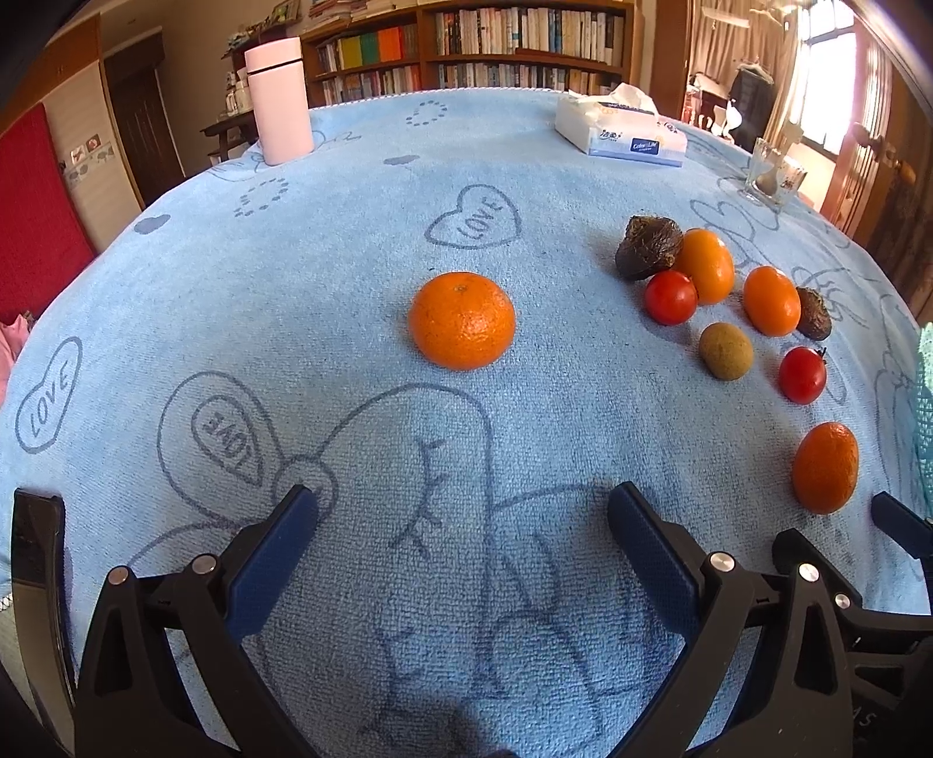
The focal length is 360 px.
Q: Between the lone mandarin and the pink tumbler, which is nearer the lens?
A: lone mandarin
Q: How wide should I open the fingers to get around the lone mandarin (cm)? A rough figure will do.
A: 4
